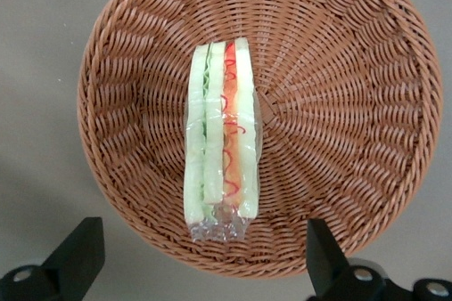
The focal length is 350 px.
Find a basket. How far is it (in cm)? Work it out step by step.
Position in the image: (347, 73)
Edges: (78, 101), (440, 101)
Span in the image = 440 - 78 = 362 px
Actual span ≈ 28.8 cm
Distance = focal length × actual span / span in the image = 350 × 28.8 / 362 = 27.8 cm
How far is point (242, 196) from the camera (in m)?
0.222
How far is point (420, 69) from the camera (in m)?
0.261
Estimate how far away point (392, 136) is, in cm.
29.7
